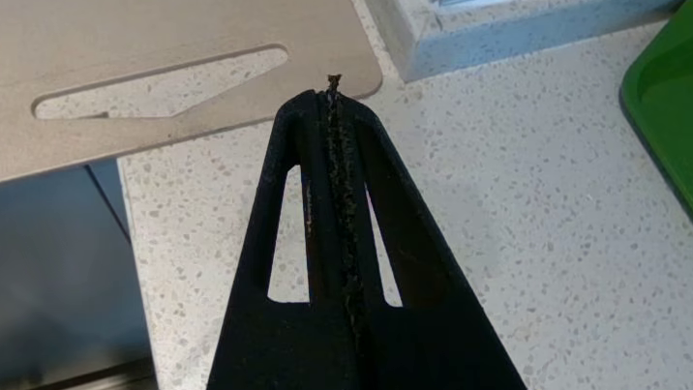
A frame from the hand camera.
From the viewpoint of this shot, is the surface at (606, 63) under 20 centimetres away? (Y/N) N
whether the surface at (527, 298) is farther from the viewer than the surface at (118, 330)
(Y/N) N
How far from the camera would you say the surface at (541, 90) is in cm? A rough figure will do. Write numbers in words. thirty-six centimetres
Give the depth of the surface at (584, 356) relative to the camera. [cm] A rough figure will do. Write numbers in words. thirty centimetres
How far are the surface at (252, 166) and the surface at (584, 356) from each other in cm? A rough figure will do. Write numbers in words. eighteen centimetres
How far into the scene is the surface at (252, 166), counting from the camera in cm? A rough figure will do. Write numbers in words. thirty-three centimetres
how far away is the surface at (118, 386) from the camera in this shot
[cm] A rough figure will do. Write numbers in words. eighty-eight centimetres
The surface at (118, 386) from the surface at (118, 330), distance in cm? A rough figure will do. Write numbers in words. twenty-six centimetres
